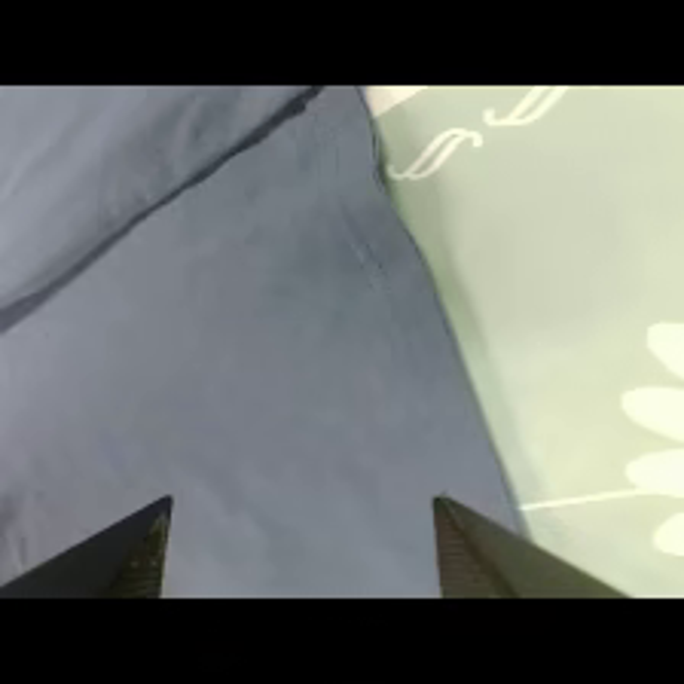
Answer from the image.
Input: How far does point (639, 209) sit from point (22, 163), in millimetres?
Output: Roughly 273 millimetres in a straight line.
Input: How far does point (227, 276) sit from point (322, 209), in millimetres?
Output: Roughly 54 millimetres in a straight line.
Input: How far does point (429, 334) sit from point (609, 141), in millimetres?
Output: Roughly 78 millimetres in a straight line.
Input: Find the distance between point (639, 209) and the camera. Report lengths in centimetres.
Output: It's 19.1 centimetres away.
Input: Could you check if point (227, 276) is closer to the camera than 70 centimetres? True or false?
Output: true
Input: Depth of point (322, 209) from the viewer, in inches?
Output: About 9.7 inches.
